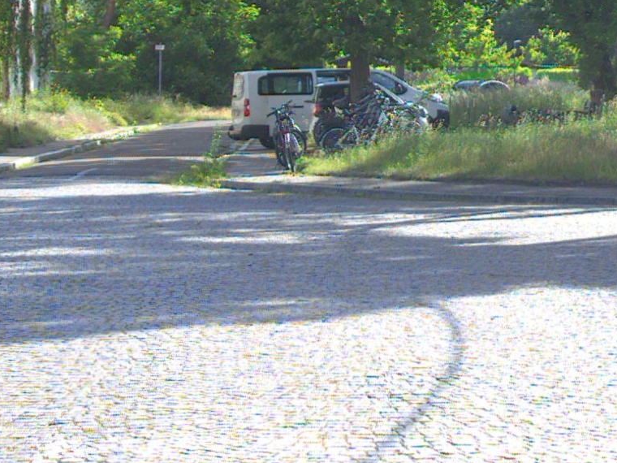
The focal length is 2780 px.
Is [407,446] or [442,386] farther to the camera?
[442,386]

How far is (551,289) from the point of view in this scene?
19.7 metres

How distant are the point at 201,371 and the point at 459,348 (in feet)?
5.94

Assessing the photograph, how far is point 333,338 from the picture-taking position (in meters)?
16.2

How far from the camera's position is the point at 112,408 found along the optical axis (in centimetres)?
1292

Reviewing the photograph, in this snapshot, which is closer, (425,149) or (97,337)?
(97,337)

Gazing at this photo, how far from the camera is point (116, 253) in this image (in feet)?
79.9

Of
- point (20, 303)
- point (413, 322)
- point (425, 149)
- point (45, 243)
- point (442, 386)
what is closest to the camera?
point (442, 386)

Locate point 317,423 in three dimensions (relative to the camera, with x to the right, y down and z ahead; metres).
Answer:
(0.04, 0.84, 12.24)

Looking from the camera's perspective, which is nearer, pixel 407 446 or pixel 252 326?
pixel 407 446

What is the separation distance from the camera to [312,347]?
15576mm

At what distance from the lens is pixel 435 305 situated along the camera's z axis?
1846 centimetres

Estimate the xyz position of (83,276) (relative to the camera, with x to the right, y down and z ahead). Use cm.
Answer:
(-171, 34, 2131)

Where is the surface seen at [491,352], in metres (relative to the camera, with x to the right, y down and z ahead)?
(1.02, 0.67, 15.46)

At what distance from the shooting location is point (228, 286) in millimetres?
20134

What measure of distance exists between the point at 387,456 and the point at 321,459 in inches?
11.6

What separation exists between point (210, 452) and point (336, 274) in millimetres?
9925

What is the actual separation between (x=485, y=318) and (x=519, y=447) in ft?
19.7

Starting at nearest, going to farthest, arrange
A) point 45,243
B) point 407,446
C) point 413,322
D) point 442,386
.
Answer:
point 407,446, point 442,386, point 413,322, point 45,243

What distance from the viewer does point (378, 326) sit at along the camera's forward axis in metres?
16.9

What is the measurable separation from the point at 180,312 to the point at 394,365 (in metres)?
3.61

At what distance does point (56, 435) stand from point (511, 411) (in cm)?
213

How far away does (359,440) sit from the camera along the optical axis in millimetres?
11678
